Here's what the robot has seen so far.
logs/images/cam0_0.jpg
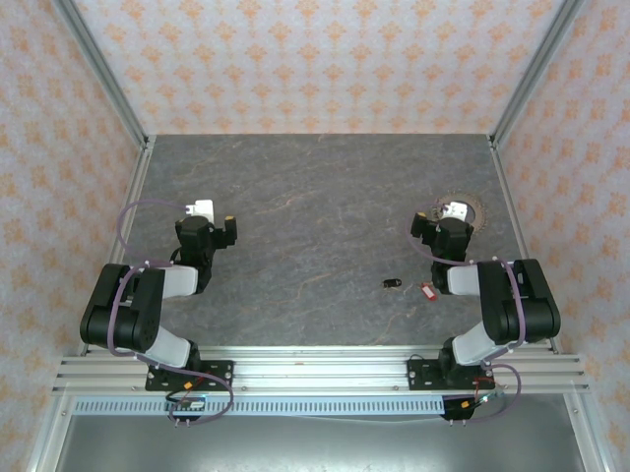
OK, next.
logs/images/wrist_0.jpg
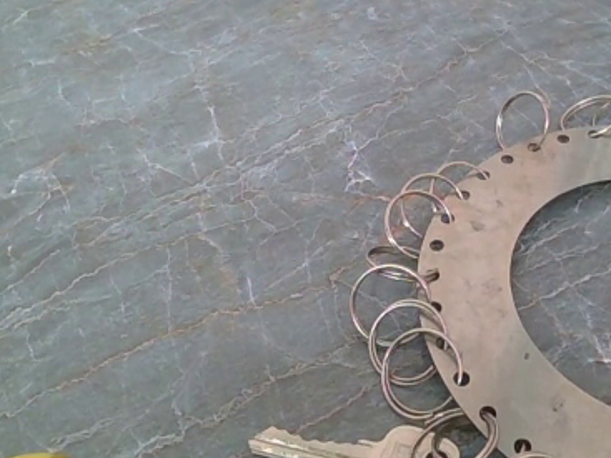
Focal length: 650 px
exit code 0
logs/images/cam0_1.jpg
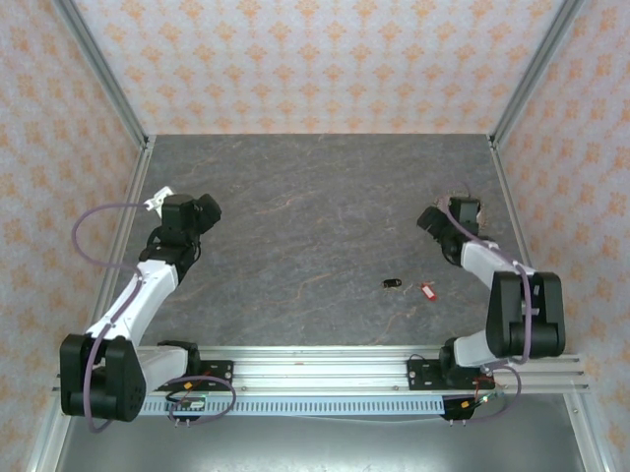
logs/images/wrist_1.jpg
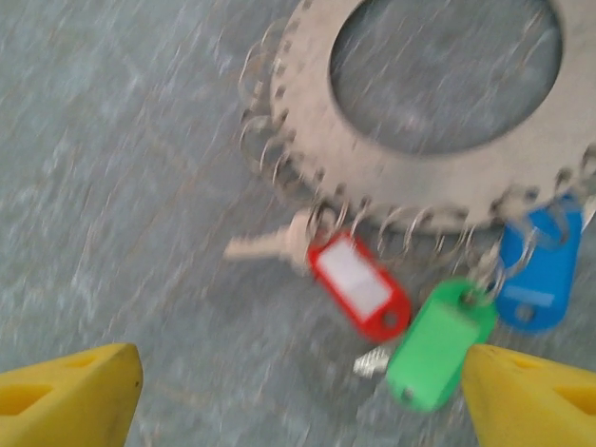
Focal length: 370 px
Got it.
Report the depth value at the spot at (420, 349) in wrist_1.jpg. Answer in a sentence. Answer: The range from the camera to the spot at (420, 349) in wrist_1.jpg is 129 mm.
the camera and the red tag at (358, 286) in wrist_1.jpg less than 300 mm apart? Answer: yes
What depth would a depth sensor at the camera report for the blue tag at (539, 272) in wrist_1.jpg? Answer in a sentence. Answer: Relative to the camera, the blue tag at (539, 272) in wrist_1.jpg sits at a depth of 122 mm.
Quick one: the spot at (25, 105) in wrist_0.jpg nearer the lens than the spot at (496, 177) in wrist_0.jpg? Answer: no
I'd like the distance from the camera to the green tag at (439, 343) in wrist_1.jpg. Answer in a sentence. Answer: From where the picture was taken, the green tag at (439, 343) in wrist_1.jpg is about 127 mm away.
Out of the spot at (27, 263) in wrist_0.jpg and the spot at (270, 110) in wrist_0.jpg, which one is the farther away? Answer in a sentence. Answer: Between the spot at (27, 263) in wrist_0.jpg and the spot at (270, 110) in wrist_0.jpg, the one lying at greater depth is the spot at (270, 110) in wrist_0.jpg.
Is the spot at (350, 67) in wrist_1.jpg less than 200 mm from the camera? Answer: yes
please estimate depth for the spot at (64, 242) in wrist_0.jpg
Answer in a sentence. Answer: In camera coordinates, the spot at (64, 242) in wrist_0.jpg has a depth of 233 mm.
